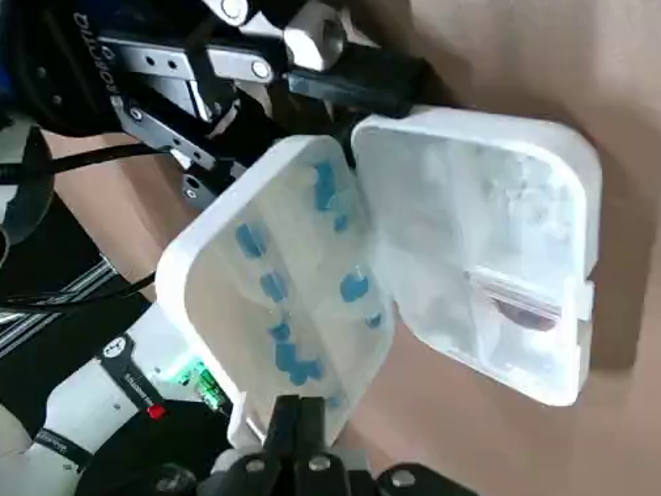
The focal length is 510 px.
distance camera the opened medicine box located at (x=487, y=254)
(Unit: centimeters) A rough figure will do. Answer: 16
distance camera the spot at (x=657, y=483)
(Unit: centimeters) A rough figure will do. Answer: 20
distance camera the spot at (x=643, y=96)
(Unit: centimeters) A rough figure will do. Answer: 11
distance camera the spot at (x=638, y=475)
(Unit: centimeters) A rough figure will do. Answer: 20
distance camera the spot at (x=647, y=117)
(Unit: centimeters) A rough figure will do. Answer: 11
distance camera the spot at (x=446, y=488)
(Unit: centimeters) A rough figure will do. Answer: 10
